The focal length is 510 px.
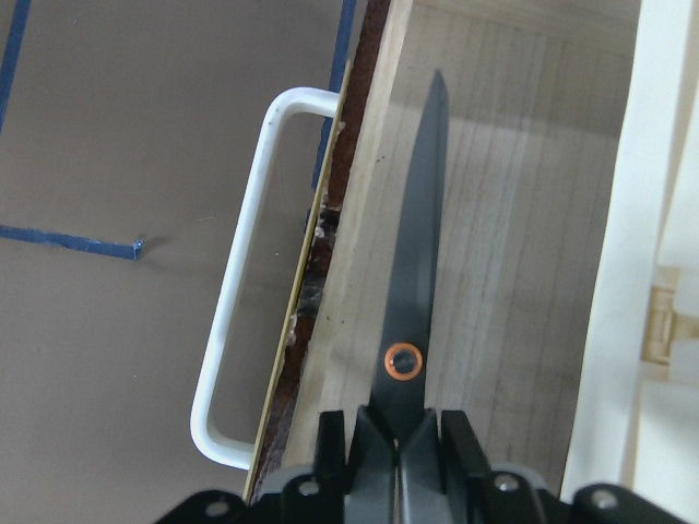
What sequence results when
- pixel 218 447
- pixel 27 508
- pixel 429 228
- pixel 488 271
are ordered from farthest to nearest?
pixel 27 508 > pixel 488 271 > pixel 218 447 > pixel 429 228

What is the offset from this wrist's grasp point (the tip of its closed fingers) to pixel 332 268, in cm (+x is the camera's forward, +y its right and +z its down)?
(4.5, -2.1, -5.6)

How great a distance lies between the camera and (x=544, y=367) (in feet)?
0.858

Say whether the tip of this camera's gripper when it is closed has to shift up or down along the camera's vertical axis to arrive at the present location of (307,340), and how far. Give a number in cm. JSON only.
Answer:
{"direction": "up", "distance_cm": 2.9}

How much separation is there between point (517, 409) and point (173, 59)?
340 mm

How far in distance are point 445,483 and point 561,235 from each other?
0.561ft

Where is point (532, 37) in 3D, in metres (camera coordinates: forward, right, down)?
(0.269, 0.095, -0.119)

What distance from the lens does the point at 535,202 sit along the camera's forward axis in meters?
0.267

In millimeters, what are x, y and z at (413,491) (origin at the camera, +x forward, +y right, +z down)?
(137, 16, 63)

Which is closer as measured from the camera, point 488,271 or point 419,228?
point 419,228

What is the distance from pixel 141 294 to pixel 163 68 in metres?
0.170

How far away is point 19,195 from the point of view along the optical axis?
0.363 m

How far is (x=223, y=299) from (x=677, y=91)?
18.5 cm

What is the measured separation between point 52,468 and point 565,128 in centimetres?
40.1

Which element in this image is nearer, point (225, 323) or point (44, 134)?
point (225, 323)

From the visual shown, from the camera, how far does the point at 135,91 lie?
0.376 m

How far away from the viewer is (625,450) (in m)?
0.158

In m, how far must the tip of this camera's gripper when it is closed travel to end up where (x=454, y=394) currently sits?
0.105

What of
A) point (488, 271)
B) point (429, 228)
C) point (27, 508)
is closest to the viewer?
point (429, 228)

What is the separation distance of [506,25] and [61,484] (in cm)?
41.2

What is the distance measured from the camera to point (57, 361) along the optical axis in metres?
0.359

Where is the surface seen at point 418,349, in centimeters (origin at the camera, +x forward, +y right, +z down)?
(14.7, 1.9, 2.6)

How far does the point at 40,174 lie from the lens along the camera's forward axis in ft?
1.201

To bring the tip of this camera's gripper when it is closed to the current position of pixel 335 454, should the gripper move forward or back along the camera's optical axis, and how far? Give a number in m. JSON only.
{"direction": "back", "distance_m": 0.030}

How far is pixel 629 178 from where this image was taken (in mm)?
175

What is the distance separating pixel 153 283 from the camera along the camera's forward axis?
1.211ft

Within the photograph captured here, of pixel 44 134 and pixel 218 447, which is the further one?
pixel 44 134
